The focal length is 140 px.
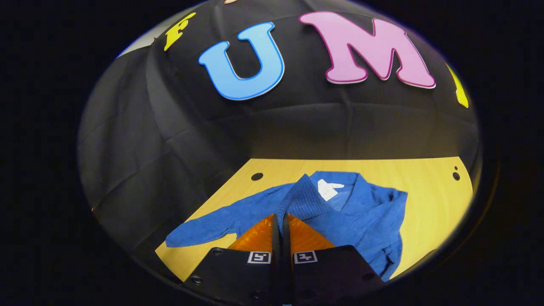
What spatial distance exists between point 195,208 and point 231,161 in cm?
46.0

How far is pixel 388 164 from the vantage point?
36.5cm

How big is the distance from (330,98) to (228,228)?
0.528 meters

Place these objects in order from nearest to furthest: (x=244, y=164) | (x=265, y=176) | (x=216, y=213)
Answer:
(x=216, y=213) → (x=265, y=176) → (x=244, y=164)

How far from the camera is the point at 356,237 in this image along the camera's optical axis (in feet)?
0.658

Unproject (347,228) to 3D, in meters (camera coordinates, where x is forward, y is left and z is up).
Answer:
(0.229, -0.164, -0.179)

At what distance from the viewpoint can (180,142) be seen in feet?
2.129

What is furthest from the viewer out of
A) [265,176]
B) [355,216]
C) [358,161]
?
[265,176]

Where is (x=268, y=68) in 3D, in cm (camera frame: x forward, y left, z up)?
(34.1, 1.4, 30.8)

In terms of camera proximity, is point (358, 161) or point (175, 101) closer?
point (358, 161)

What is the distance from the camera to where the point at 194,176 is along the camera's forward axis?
724 mm

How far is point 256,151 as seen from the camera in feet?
2.102

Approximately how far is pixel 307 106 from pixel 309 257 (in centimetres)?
42.7

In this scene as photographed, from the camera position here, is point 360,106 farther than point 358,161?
No

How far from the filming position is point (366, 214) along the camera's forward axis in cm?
23.8

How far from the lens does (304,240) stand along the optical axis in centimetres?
8.0

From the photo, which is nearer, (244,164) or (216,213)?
(216,213)

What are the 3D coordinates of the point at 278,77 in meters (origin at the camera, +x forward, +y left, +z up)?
(0.353, -0.015, 0.275)

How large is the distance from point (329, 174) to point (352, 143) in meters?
0.152

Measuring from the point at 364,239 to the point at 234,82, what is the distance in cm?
63.4

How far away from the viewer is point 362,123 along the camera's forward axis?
35.6 cm

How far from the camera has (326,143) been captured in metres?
0.468

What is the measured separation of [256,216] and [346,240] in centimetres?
25.8
